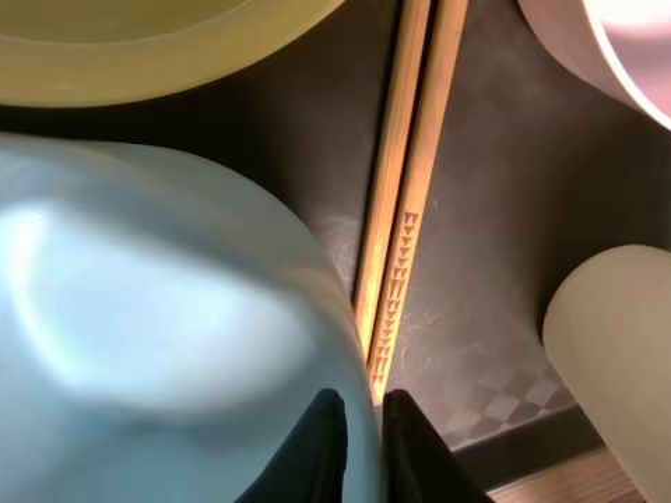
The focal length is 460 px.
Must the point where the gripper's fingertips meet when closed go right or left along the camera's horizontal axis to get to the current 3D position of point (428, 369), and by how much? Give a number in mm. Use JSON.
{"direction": "right", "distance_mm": 31}

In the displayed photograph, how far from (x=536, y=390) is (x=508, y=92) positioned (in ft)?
0.388

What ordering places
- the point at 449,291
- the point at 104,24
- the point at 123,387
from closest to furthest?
the point at 104,24, the point at 123,387, the point at 449,291

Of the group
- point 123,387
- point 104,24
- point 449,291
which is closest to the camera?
point 104,24

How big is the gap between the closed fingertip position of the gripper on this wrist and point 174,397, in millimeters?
63

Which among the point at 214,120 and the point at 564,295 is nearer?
the point at 214,120

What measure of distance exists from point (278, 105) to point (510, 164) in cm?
7.4

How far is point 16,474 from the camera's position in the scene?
120 mm

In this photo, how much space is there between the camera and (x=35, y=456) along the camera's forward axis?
123mm

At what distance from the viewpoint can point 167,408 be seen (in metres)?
0.133

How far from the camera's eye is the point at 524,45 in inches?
5.02

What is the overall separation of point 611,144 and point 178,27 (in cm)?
13.3

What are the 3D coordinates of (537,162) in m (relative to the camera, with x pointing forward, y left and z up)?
(0.142, -0.065, 0.028)

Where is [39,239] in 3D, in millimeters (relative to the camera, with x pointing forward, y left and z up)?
(114, 72, 3)

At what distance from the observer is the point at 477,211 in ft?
0.476

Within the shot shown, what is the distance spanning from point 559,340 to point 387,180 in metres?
0.085

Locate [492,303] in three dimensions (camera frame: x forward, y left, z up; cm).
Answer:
(16.0, -5.7, -1.9)

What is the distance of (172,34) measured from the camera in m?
0.107

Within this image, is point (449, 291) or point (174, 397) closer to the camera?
point (174, 397)

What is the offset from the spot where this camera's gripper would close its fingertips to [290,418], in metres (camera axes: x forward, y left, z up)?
(0.028, 0.016, -0.011)

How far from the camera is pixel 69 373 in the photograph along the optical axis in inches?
5.05

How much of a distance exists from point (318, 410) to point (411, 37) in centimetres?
9.5

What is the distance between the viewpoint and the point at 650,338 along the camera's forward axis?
11.8 centimetres

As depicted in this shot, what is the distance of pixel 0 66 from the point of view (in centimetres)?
9.9

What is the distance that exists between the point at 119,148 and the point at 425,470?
0.336ft

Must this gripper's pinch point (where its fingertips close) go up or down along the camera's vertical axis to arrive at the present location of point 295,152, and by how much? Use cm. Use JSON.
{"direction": "up", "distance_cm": 6.2}

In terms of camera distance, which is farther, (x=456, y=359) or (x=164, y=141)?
(x=456, y=359)
